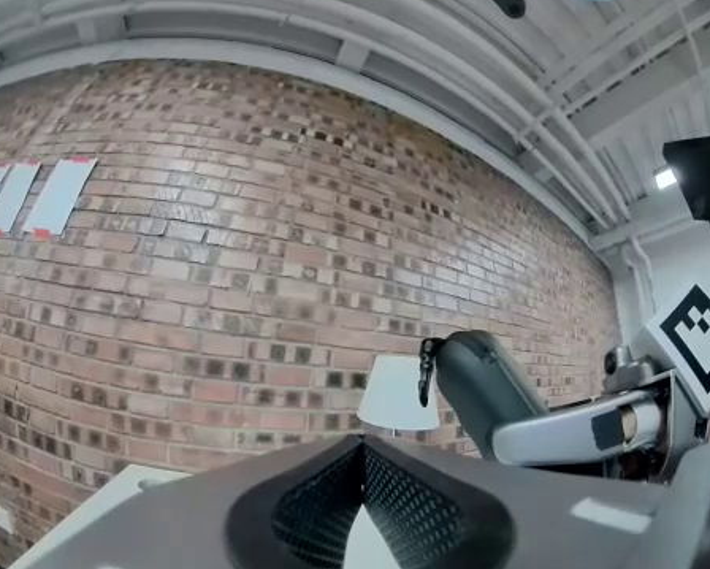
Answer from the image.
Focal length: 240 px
What is the distance between the camera and the held case at pixel (487,387) in centimetres? Number only. Answer: 15.3
From where the camera is, is the spot at (325,408) the more distant one compared to the spot at (471,183)? Answer: no
Find the distance between the spot at (211,343) and the camera. In centimetres, please. Number only. Answer: 54.6
Out of the spot at (192,206) and the spot at (519,401), which one is the farther away? Answer: spot at (192,206)
At what distance from the camera does the spot at (259,165) appear in centimetres? Number only. Answer: 75.5
What's the camera's distance to the spot at (151,268) in centimetres? Number only. Answer: 54.0
